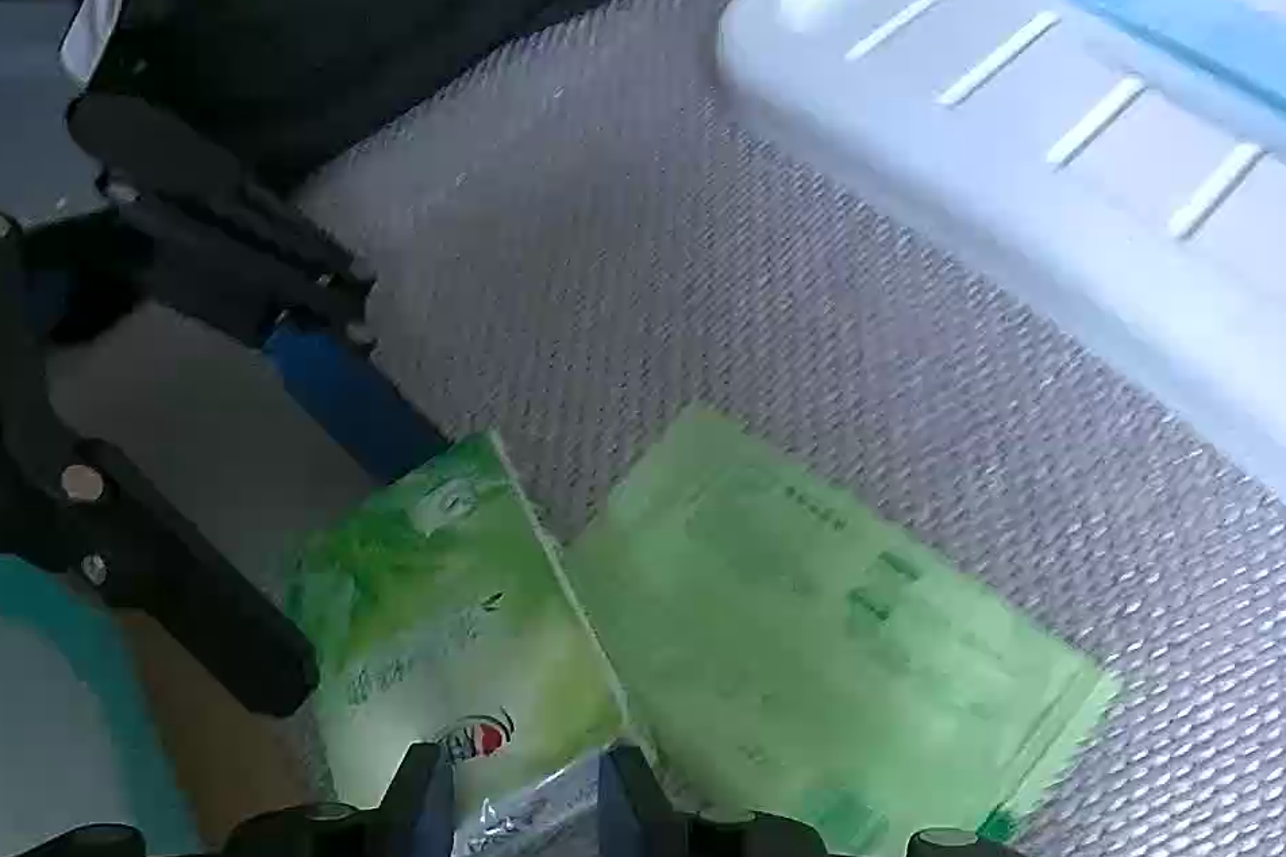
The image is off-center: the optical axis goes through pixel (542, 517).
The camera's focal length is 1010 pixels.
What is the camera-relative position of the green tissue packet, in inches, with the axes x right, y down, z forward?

(-0.5, 0.6, 7.1)

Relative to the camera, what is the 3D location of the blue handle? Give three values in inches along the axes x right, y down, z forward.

(7.0, -4.3, 6.6)

